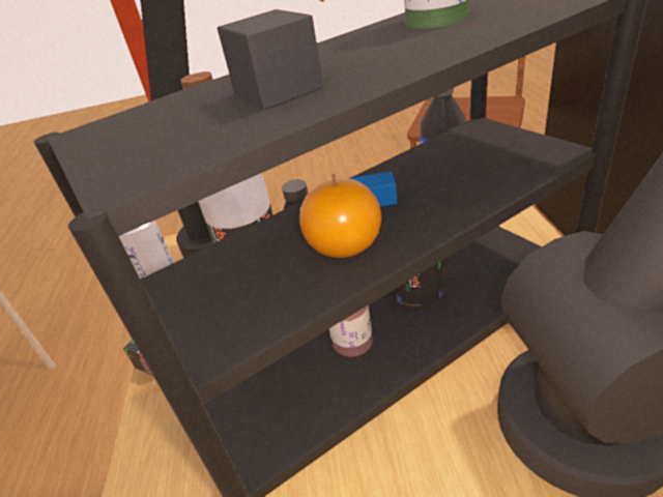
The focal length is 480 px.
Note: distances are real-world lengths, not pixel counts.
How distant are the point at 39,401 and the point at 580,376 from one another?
6.416 ft

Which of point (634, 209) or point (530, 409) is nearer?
point (634, 209)

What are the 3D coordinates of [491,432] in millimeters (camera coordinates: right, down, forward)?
(146, 169, 447)

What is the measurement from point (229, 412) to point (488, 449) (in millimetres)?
249

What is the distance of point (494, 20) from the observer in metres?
0.402

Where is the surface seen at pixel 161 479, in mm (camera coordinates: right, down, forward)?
(-164, 222, 450)

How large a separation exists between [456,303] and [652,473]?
238mm

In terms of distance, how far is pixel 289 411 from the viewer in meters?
0.474

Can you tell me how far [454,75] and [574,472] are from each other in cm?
31.2

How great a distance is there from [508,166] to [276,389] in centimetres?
33.4

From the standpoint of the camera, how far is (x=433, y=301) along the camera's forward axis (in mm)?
559

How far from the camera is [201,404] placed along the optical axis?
32.5 centimetres

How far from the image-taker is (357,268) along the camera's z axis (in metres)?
0.404

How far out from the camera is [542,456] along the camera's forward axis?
15.39 inches

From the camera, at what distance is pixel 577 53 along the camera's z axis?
1.722m

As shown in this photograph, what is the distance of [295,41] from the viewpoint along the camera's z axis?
0.307 m

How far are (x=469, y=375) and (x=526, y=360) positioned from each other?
0.201 feet

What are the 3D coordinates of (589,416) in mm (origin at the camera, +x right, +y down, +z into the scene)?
(168, 110, 321)

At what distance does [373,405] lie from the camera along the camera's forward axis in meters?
0.468
